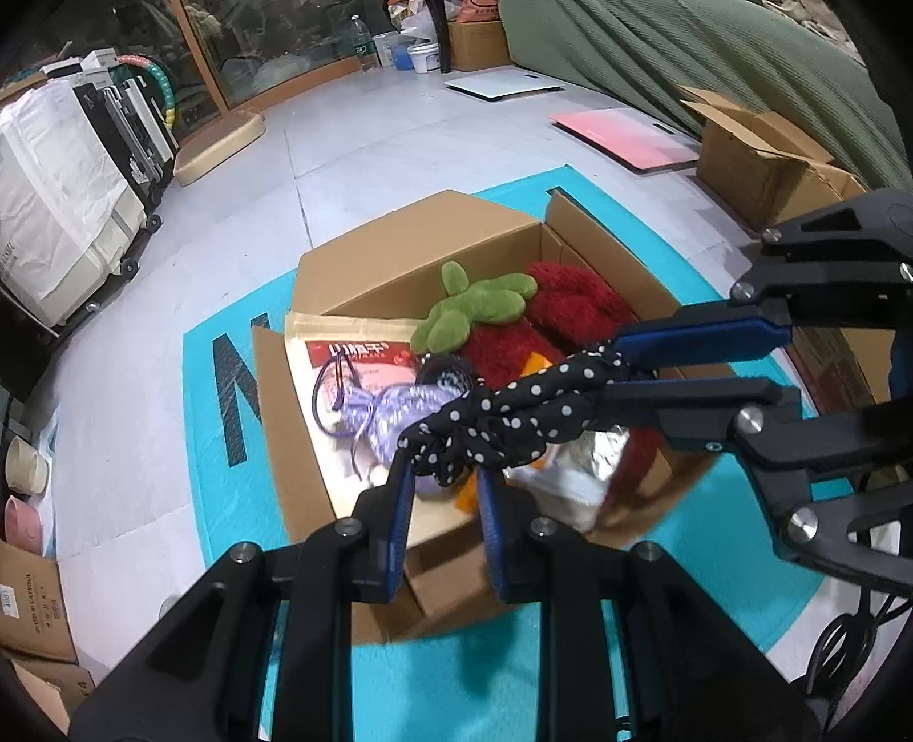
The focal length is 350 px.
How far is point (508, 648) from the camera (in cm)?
20.2
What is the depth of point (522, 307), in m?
0.232
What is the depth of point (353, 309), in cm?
27.7
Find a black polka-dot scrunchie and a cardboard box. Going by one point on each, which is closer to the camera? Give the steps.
Black polka-dot scrunchie: at (502, 428), depth ≈ 10.2 cm
Cardboard box: at (382, 271), depth ≈ 28.6 cm
Compare the depths: 10.2 < 28.6
Answer: black polka-dot scrunchie
